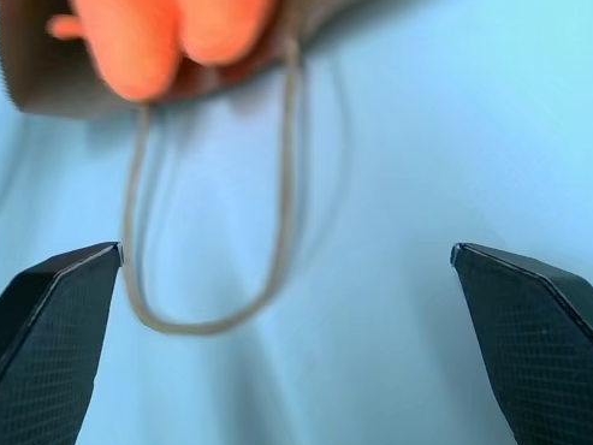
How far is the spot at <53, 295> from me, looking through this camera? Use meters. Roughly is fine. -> about 0.07 m
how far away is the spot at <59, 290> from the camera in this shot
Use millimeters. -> about 70 mm
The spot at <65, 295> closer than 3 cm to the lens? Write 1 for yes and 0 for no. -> 0
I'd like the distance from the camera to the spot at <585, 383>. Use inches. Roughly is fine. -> about 3 in
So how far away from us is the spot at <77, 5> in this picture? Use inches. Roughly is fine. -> about 6 in
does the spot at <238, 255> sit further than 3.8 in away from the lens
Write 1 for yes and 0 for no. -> 1
